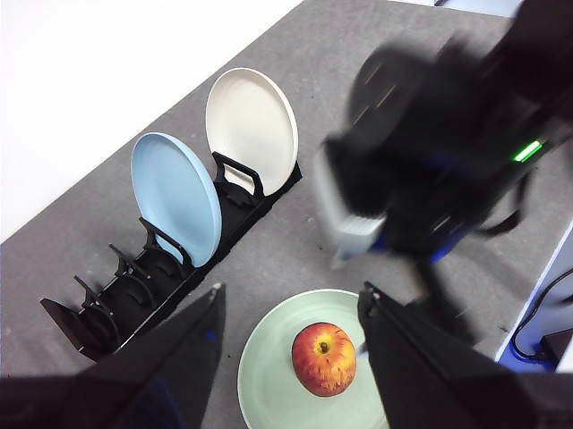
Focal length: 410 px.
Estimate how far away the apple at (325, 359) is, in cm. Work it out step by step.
True size ≈ 6.8 cm
Edges: (292, 359), (355, 359)
Size in the image = 355 − 292 = 63 px
Depth = focal length × true size ÷ size in the image = 410 × 6.8 ÷ 63 = 44.3 cm
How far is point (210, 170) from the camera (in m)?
0.76
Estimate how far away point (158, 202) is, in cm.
63.5
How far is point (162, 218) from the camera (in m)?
0.63
